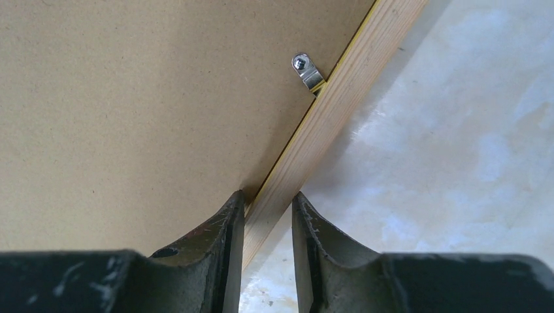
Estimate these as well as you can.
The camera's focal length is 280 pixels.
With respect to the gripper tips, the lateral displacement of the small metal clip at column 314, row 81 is 2.0 cm right.
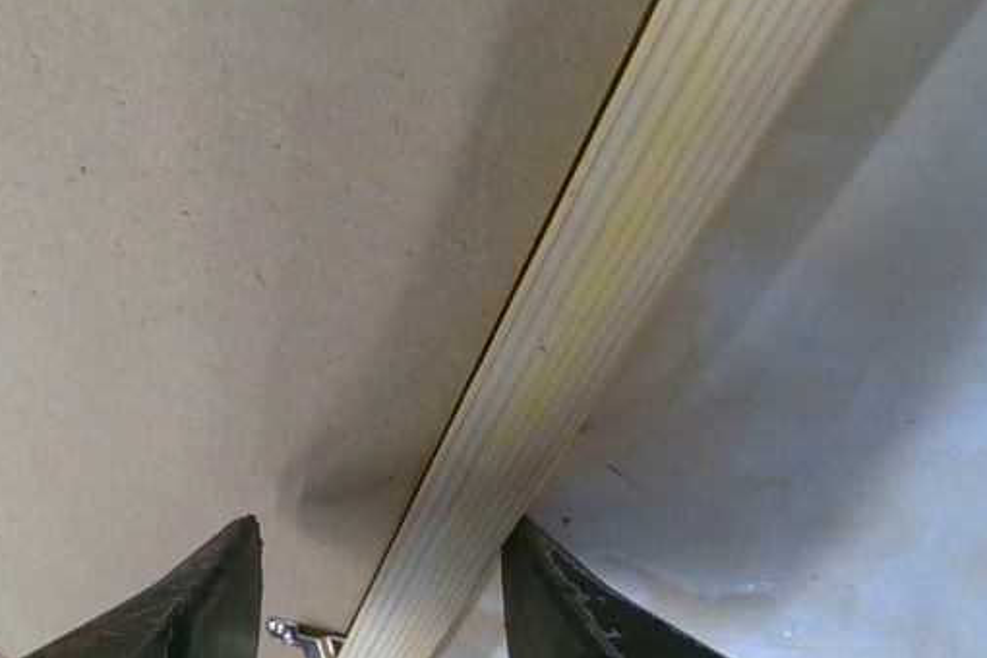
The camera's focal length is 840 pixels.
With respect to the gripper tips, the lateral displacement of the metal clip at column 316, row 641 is 1.6 cm left.
